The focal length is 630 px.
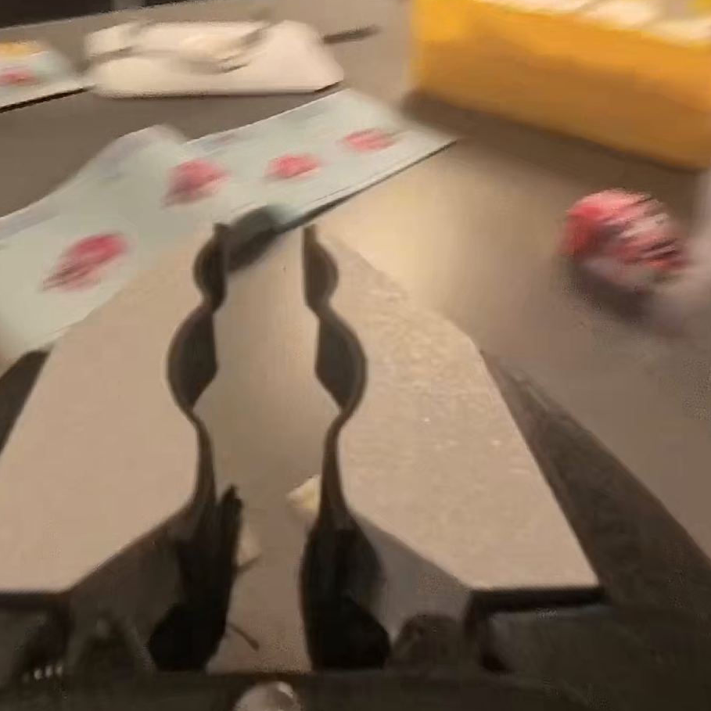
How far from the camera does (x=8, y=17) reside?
223.6 cm

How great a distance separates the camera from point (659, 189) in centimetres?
53.5

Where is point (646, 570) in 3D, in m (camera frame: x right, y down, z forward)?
(0.029, 0.022, 0.073)

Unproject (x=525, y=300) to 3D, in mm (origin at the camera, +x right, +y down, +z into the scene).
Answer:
(103, -38, 413)

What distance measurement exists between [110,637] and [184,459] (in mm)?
23

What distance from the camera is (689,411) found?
0.371 meters

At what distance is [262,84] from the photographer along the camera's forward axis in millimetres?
566

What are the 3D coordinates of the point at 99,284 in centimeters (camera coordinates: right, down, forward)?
(-15.6, -4.5, 36.0)

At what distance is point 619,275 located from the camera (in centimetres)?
44.7

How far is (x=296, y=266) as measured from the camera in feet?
1.318

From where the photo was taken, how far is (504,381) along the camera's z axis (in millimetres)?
95

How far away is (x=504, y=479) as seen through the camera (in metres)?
0.081

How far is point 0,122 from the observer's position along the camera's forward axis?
466mm
